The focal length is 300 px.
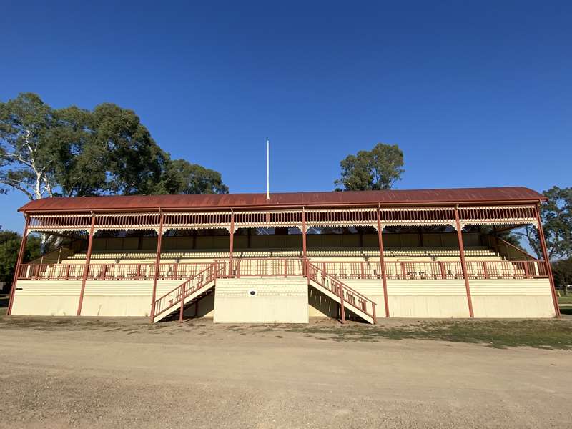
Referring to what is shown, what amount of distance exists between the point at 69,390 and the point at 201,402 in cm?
252

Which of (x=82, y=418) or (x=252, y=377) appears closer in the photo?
(x=82, y=418)

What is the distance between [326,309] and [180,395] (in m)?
11.2

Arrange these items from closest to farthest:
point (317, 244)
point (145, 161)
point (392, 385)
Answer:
point (392, 385), point (317, 244), point (145, 161)

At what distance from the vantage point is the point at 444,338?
32.5ft

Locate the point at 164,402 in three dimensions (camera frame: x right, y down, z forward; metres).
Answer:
(-1.95, 3.00, 4.77)

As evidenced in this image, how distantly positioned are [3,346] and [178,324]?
5.58m

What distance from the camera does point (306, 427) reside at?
3.95m

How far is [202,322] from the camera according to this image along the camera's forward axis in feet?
43.9

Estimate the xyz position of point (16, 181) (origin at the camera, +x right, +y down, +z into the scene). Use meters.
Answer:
(-22.53, -2.78, 24.92)

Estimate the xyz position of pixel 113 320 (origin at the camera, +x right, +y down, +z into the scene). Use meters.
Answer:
(-8.03, 4.94, 13.88)

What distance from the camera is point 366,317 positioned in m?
12.9

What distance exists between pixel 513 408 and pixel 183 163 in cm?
4062

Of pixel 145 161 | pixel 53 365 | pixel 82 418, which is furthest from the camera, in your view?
pixel 145 161

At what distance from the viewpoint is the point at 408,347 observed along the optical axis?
866 centimetres

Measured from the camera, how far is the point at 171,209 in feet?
53.4

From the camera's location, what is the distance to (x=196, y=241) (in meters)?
19.5

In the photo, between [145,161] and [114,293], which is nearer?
[114,293]

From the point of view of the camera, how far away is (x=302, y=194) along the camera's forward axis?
17.6m

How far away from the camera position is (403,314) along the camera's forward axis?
47.4 ft

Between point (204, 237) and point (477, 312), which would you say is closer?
point (477, 312)

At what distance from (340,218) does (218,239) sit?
8140mm

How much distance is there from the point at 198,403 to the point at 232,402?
0.54 meters
